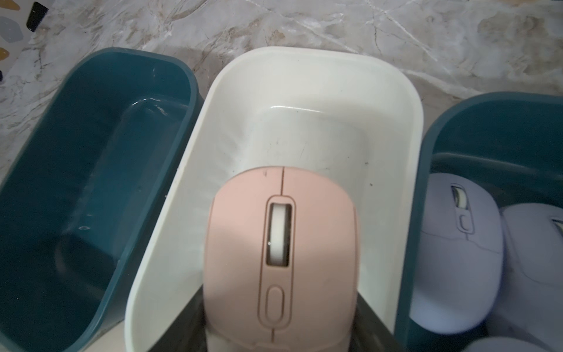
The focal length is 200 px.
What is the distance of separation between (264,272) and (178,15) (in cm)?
36.9

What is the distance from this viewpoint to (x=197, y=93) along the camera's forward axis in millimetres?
166

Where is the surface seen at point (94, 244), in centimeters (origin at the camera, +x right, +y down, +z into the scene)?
(-20.6, 7.3, 22.3)

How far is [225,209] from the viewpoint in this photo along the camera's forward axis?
0.236ft

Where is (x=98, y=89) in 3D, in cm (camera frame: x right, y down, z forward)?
(-19.6, -8.7, 21.6)

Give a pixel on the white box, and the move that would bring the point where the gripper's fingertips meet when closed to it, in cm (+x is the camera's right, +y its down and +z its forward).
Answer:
[304, 57], offset (2.2, -14.0, 6.6)

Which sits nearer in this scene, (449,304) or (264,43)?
(449,304)

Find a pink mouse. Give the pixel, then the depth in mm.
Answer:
(280, 259), 66 mm

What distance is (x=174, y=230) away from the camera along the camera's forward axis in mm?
149

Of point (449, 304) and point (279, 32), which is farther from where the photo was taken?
point (279, 32)

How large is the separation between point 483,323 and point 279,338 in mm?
171

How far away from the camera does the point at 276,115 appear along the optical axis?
0.213 meters

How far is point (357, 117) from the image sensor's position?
18.3 cm

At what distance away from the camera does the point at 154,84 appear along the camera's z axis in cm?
24.4

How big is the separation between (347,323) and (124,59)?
0.951ft

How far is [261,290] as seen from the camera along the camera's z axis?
65mm

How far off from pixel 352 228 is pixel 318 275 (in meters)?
0.019

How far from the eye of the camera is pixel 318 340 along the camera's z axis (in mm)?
64

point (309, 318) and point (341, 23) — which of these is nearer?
point (309, 318)
